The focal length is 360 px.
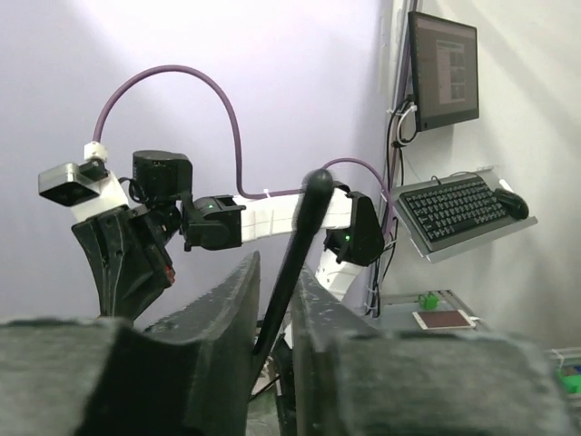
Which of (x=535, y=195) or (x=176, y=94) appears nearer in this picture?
(x=176, y=94)

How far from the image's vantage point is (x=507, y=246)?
3.744 feet

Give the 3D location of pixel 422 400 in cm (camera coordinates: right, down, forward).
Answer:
(1.1, 1.5, 3.0)

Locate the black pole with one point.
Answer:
(304, 209)

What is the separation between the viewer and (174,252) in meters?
0.86

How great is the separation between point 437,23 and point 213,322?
2.558 ft

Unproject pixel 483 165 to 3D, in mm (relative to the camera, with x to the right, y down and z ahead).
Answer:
(563, -158, 1022)

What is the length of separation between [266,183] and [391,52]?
0.43 metres

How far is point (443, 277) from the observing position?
1133mm

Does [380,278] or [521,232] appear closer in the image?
[380,278]

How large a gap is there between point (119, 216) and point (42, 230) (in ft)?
1.91

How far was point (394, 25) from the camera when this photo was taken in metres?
0.81

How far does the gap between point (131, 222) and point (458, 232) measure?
69.3cm

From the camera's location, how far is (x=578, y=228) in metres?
1.17

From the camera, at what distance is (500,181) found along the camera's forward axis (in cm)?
100.7

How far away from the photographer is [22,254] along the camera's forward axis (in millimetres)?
806

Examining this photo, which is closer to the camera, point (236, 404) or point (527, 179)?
point (236, 404)

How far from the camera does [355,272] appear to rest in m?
0.61
